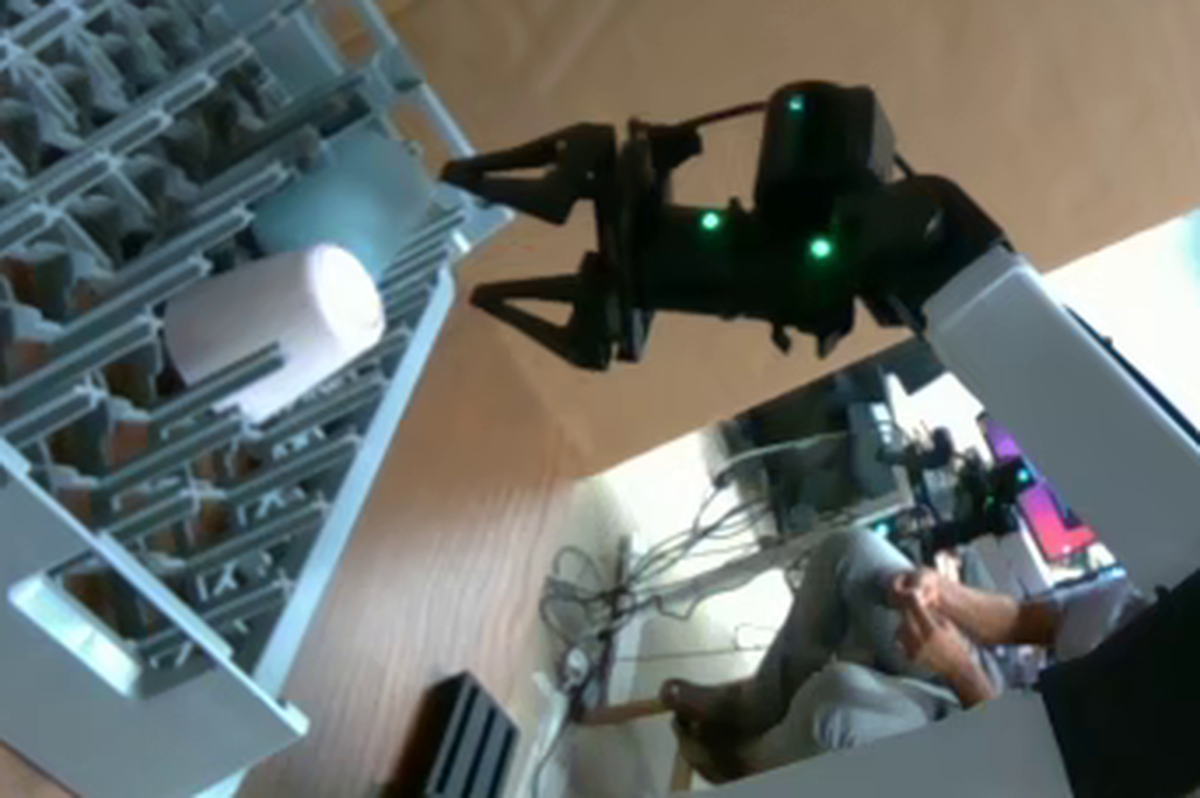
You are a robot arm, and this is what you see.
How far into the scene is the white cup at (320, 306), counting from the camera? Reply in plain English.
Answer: Close to 543 mm.
